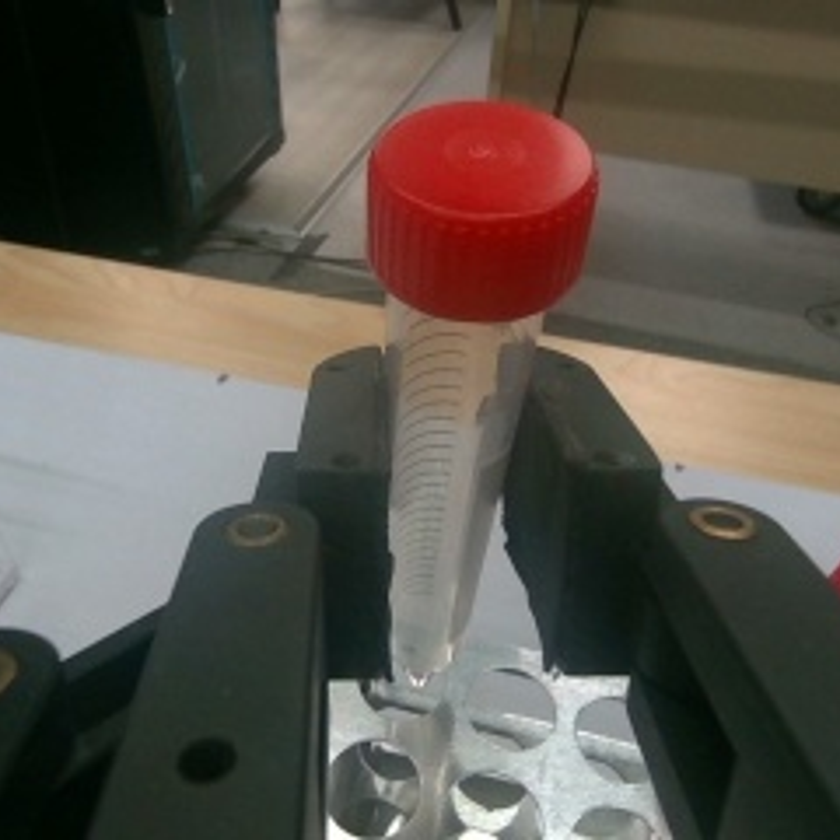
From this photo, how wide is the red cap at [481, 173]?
approx. 1.8 centimetres
